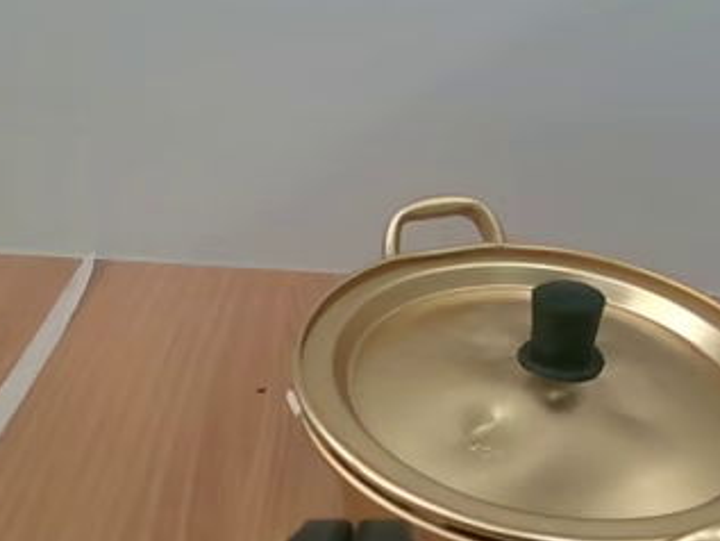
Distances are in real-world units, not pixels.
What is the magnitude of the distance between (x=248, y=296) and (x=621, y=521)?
0.291 m

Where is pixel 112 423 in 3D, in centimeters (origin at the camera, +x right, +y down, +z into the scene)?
(-10.3, 6.5, 37.9)

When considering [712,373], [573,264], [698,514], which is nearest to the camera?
[698,514]

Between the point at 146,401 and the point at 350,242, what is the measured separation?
0.508ft

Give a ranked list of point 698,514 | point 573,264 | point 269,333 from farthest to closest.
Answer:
point 269,333 → point 573,264 → point 698,514

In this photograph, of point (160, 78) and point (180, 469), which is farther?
point (160, 78)

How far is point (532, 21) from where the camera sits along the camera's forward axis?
17.26 inches

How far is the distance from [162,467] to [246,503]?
41 mm

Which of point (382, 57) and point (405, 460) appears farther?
point (382, 57)

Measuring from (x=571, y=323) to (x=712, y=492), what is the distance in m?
0.065

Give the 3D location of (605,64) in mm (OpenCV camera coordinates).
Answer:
(124, -104, 445)

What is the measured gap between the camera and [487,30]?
44.2 centimetres

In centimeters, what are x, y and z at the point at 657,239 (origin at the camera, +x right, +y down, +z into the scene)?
(16.8, -1.7, 48.8)

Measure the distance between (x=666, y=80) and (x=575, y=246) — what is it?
10.2cm

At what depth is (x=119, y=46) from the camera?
45.7 cm

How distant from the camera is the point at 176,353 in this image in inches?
16.90

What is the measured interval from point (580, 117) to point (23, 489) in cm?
31.3

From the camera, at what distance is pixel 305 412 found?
26.6 centimetres

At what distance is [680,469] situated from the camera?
24.6 cm

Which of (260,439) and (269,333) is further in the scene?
(269,333)

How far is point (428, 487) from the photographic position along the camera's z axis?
0.237 meters

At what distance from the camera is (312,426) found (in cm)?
26.1

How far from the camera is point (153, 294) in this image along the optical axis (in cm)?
47.8
